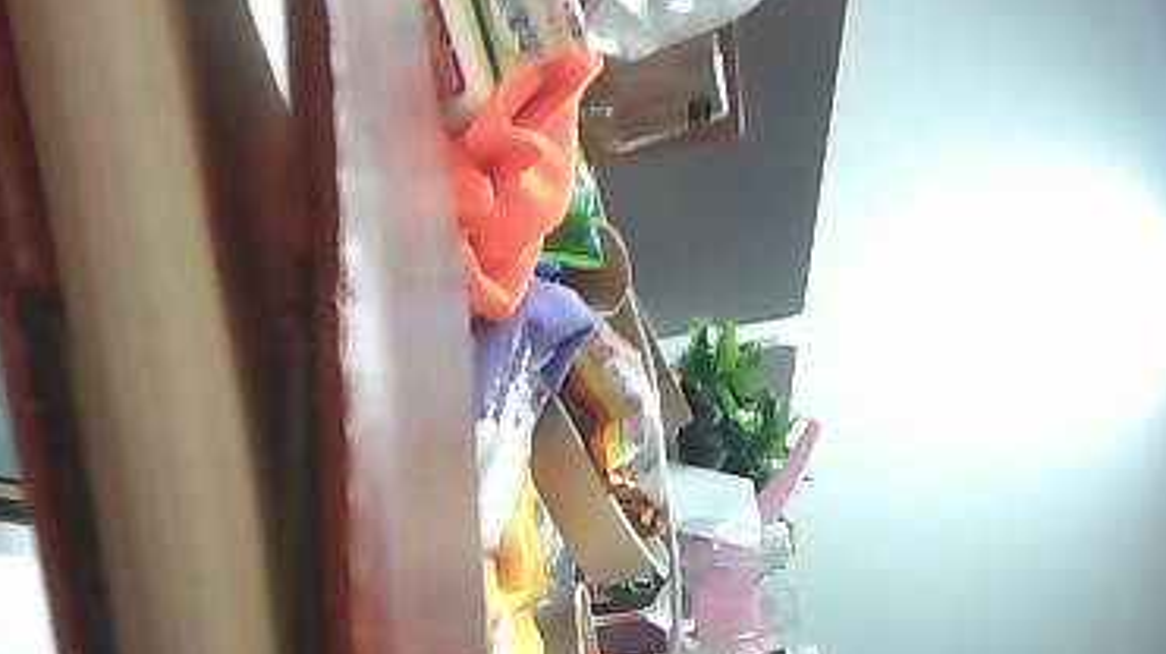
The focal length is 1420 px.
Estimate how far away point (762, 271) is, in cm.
200.3
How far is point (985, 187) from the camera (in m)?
4.505
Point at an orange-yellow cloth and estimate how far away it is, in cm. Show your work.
Pixel: (517, 149)
Endpoints: (479, 317), (534, 61)
Span in the image = sqrt((534 - 479)^2 + (317 - 61)^2) = 262 px
Actual span ≈ 16.3 cm
Distance = focal length * actual span / span in the image = 1420 * 16.3 / 262 = 88.3 cm
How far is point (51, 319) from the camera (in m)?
0.075
